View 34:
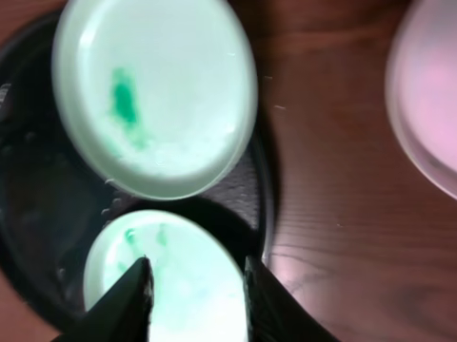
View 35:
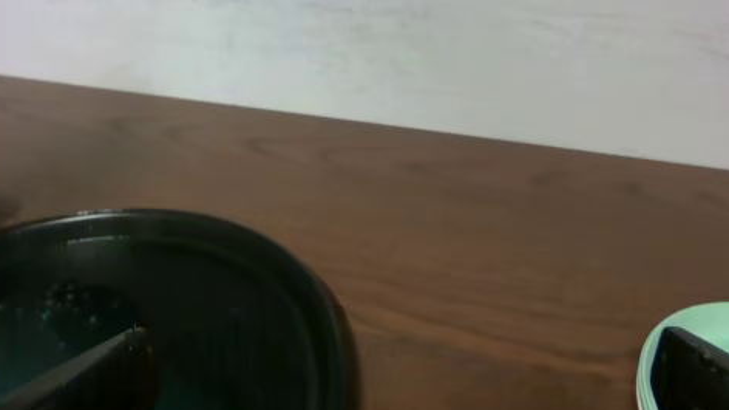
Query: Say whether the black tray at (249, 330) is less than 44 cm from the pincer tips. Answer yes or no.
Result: Yes
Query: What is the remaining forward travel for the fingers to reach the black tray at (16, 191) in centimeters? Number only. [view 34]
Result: 24.7
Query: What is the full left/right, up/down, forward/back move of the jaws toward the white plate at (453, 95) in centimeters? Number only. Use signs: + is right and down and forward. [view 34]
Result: (17.3, -3.2, 13.5)
